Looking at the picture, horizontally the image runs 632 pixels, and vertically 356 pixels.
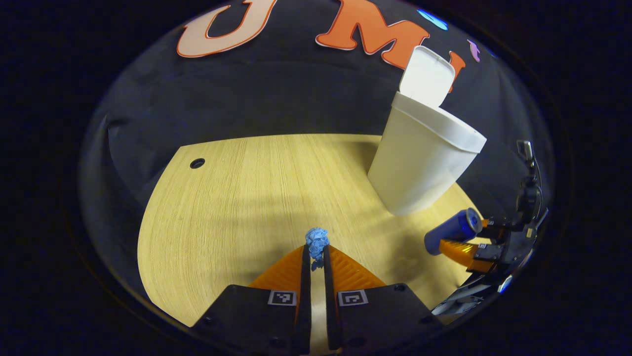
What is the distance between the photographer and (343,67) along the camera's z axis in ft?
1.06

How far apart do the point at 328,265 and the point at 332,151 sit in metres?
0.41

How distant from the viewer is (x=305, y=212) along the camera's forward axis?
30.9 centimetres

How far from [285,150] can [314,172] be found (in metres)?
0.13

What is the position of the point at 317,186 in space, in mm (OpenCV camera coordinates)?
(4, 13, 360)

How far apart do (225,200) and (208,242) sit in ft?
0.36

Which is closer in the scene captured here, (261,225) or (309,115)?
(261,225)

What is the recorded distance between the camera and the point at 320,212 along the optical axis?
31.2 centimetres

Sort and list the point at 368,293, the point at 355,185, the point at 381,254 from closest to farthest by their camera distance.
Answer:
the point at 368,293 < the point at 381,254 < the point at 355,185

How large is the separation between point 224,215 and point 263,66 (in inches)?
16.12

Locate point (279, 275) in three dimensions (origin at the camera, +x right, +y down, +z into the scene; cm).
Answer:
(-2.3, 6.9, 8.3)

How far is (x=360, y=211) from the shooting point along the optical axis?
0.32m

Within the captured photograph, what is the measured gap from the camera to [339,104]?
441 mm

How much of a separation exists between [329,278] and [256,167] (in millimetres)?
356

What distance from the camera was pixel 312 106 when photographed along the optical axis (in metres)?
0.43

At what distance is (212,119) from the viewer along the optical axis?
37.0 cm

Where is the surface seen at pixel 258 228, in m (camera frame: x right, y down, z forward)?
(-0.107, 0.100, 0.271)

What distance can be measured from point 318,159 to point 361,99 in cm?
27.0

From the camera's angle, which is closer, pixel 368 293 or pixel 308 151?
pixel 368 293

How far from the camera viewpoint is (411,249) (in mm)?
260

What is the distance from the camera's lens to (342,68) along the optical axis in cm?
32.6

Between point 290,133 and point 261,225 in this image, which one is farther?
point 290,133

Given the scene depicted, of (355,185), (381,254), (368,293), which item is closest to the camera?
(368,293)
